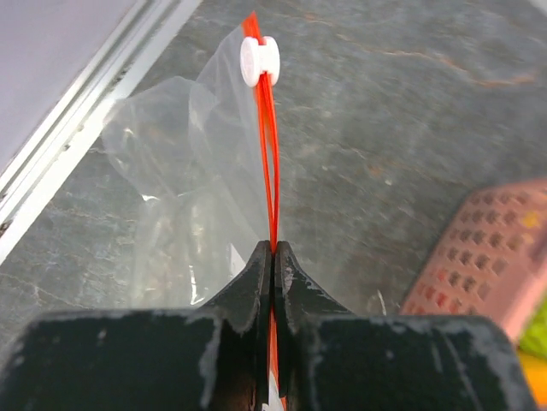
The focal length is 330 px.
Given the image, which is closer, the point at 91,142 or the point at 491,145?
the point at 91,142

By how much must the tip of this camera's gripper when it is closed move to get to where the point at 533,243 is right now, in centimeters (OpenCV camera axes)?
(18.0, 0.8, 8.0)

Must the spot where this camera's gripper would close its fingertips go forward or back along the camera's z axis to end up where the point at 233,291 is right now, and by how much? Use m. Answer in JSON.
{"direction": "back", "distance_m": 0.059}

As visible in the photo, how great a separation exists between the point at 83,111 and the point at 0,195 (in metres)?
0.12

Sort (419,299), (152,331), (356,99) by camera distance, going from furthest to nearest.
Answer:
(356,99), (419,299), (152,331)

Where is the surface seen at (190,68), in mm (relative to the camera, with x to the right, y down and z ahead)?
(-95, -146, 356)

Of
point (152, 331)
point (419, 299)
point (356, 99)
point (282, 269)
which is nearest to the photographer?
point (152, 331)

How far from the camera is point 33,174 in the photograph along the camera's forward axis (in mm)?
348

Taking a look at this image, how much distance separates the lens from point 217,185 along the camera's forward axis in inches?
14.14

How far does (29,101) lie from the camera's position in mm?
339

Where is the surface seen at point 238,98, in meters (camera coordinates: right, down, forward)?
(-0.043, -0.114, 0.358)

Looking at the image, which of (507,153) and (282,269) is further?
(507,153)

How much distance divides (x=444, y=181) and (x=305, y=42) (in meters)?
0.22

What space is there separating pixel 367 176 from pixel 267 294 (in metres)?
0.30

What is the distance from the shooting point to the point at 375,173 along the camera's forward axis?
1.210 feet

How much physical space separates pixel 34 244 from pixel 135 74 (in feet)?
0.69

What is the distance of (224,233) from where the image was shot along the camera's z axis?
360 millimetres

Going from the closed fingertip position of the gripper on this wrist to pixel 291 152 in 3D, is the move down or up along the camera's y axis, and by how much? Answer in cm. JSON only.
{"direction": "up", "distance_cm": 7.6}

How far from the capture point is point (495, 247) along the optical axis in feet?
0.88

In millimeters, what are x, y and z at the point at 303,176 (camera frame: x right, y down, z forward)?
(27, -31, 364)

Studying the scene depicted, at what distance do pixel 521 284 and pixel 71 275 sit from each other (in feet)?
1.33

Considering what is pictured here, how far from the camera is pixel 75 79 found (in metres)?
0.35

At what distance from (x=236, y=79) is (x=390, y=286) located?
283 mm

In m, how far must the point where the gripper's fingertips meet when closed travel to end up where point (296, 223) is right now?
0.22

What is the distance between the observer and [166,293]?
1.174 ft

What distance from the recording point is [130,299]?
14.00 inches

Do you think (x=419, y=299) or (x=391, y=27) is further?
(x=391, y=27)
